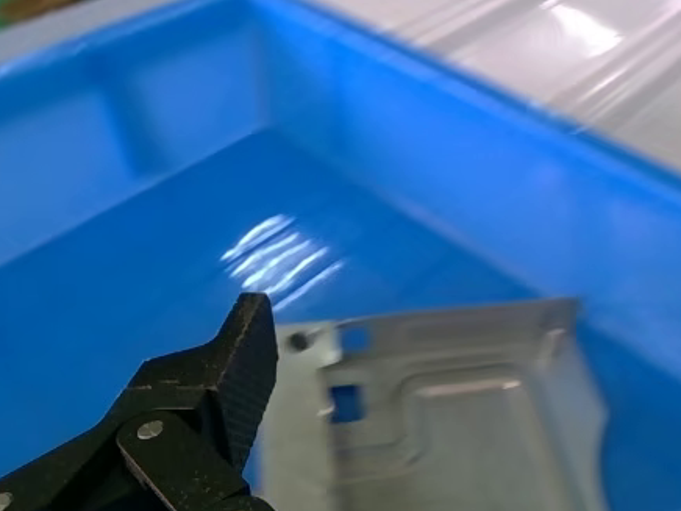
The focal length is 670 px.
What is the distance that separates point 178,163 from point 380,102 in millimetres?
123

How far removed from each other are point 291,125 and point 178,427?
0.30 meters

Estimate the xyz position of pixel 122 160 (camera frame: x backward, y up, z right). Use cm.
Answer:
(-36.2, 4.9, -10.9)

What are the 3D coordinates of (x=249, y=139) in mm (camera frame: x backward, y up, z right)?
(-399, 67, -51)

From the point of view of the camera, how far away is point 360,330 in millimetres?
277

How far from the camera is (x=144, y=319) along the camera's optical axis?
12.37 inches

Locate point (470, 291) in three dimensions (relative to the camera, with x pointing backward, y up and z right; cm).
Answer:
(-30.4, -1.7, 6.1)

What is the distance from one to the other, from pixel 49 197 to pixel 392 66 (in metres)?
0.18

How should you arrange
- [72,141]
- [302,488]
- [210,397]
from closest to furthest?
[210,397] < [302,488] < [72,141]

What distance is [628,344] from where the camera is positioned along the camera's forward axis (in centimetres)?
27.3

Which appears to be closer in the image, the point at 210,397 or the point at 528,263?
the point at 210,397

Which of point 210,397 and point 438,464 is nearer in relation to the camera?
point 210,397

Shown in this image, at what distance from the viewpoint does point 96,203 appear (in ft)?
1.19

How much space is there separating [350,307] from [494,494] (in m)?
0.11

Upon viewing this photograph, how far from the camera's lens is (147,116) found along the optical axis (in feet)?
1.18

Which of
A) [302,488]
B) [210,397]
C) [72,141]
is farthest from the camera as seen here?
[72,141]

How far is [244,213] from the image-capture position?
1.169 ft

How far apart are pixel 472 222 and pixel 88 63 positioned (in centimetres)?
19.3

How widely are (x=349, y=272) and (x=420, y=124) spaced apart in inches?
3.08

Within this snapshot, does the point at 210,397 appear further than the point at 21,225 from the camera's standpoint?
No

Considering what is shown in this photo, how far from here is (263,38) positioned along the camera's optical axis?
0.38 meters

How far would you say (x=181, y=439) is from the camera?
11.1 cm

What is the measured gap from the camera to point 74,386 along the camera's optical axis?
29.3 cm
